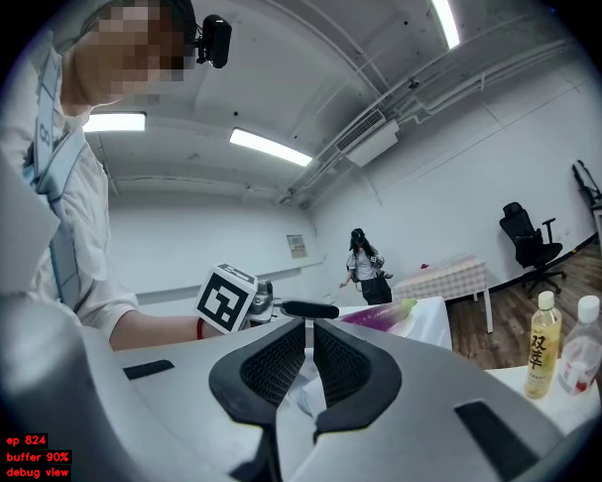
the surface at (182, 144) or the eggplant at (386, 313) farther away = the surface at (182, 144)
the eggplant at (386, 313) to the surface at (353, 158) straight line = 9.1 feet
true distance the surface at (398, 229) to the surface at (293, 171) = 7.7 feet
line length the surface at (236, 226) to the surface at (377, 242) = 8.9 feet
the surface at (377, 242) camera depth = 8.8 feet
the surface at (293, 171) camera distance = 9.8 feet
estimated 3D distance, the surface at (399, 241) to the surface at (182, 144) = 12.6 feet
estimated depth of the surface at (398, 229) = 7.8 feet
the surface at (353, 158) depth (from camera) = 7.7 feet
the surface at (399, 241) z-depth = 7.8 feet
